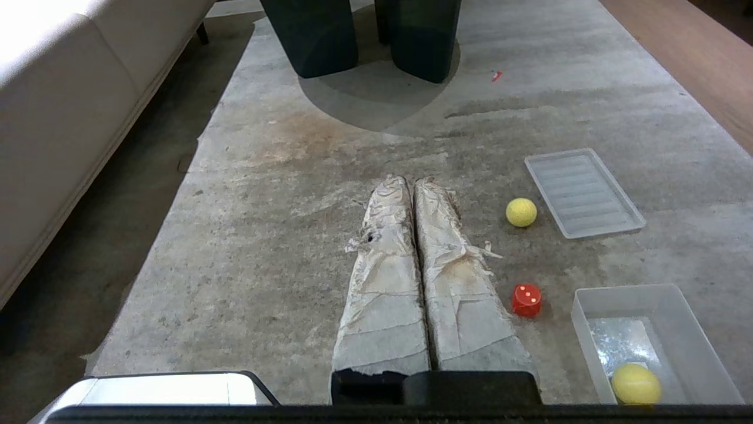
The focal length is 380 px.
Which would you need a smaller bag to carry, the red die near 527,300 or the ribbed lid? the red die
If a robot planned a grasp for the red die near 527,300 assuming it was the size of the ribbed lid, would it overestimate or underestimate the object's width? overestimate
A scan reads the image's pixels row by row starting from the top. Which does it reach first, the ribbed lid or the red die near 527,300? the ribbed lid
